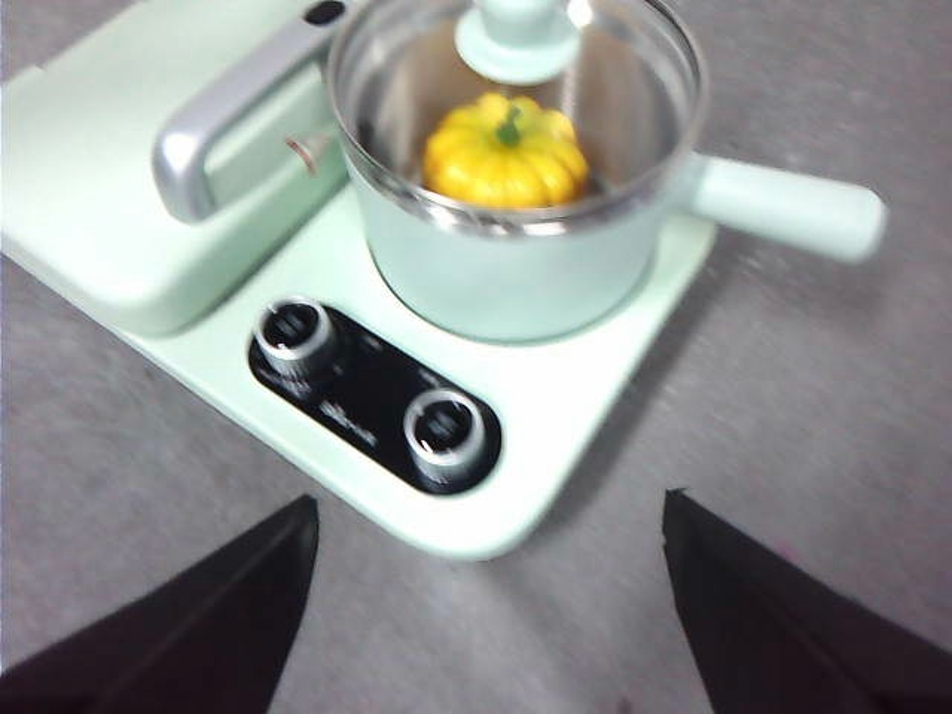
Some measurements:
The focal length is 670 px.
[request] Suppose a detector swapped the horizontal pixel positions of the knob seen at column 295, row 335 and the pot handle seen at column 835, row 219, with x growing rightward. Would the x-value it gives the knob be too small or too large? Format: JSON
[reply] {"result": "too large"}
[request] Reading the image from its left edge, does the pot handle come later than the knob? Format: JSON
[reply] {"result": "yes"}
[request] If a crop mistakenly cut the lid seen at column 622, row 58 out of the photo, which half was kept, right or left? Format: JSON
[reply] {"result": "left"}
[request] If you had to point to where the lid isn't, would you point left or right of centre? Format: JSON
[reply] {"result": "left"}
